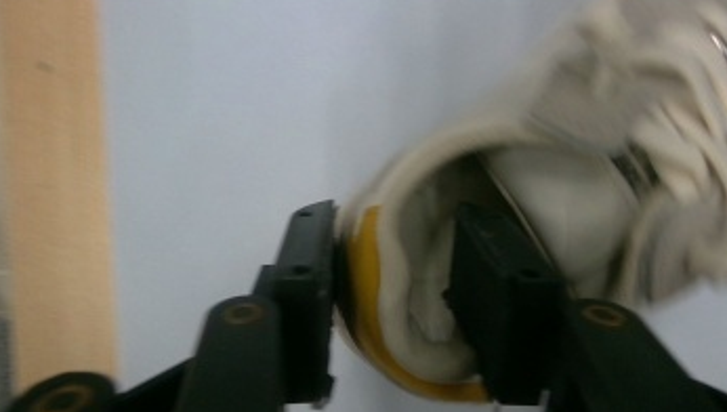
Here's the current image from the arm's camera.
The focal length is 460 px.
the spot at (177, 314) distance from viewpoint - 6 inches
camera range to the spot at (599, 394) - 2 inches
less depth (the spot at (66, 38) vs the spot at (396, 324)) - the spot at (396, 324)
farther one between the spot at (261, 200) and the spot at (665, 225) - the spot at (261, 200)
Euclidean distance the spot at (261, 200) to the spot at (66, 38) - 4 inches
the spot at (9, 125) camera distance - 6 inches
